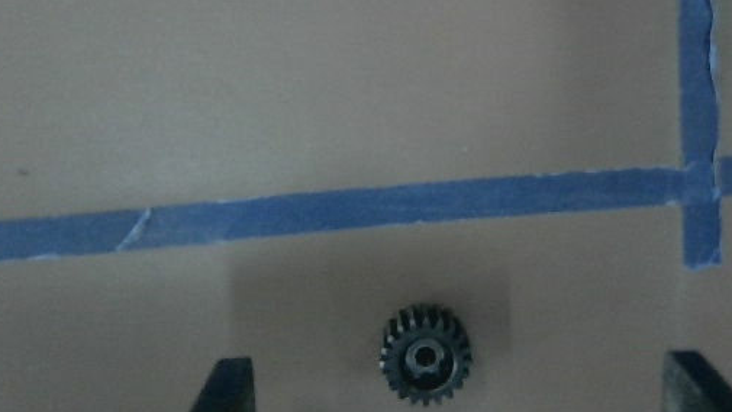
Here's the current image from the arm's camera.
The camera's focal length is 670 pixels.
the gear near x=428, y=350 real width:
2.2 cm
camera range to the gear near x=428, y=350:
16.4 cm
